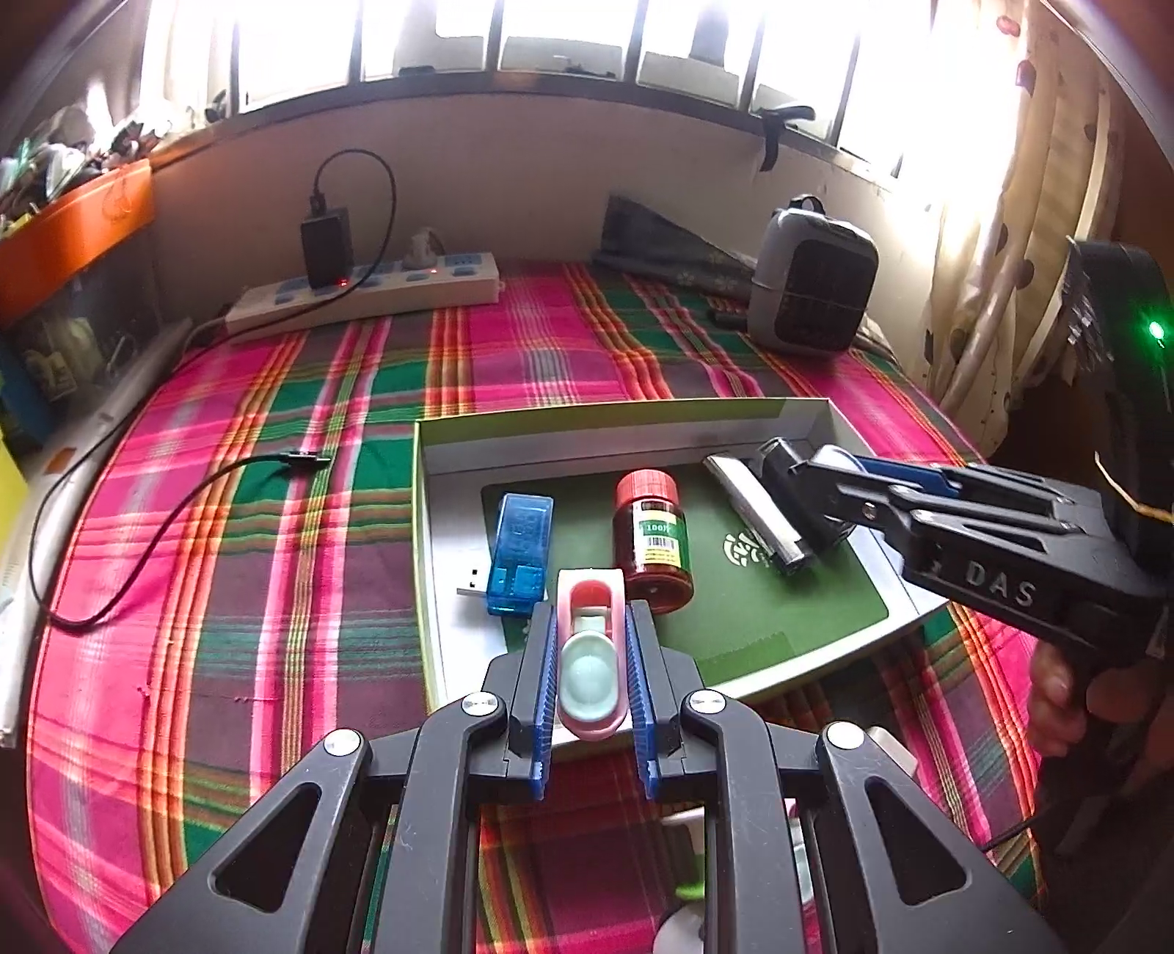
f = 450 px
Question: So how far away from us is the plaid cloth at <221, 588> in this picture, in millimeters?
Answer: 160 millimeters

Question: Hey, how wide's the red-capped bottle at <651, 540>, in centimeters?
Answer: 2.9 centimeters

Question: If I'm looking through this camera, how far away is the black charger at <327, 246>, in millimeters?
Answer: 297 millimeters

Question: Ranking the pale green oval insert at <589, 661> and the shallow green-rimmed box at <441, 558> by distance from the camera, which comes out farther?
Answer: the shallow green-rimmed box

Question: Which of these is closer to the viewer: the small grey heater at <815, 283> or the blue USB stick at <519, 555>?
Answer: the blue USB stick

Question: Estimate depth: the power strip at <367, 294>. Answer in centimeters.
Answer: 32.2 centimeters

